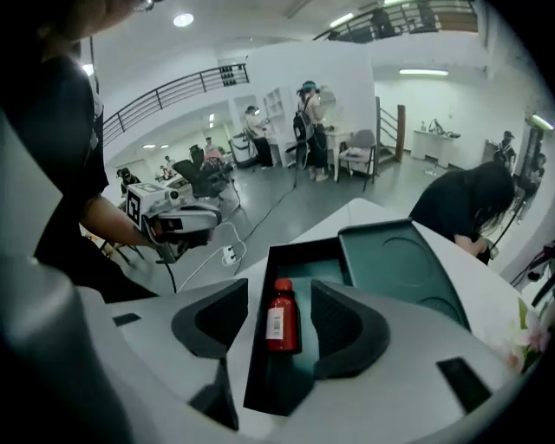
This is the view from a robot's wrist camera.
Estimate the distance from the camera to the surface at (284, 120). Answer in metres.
roughly 2.56 m

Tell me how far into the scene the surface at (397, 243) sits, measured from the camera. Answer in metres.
roughly 0.18 m

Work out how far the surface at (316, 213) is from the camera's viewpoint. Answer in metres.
roughly 1.54 m

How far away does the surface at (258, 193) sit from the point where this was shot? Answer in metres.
roughly 2.22 m

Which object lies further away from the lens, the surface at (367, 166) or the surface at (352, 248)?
the surface at (367, 166)

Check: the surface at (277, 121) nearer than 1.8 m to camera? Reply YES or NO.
NO

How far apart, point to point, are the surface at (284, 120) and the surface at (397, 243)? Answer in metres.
roughly 3.30 m

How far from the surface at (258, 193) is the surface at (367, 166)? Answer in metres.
roughly 1.79 m

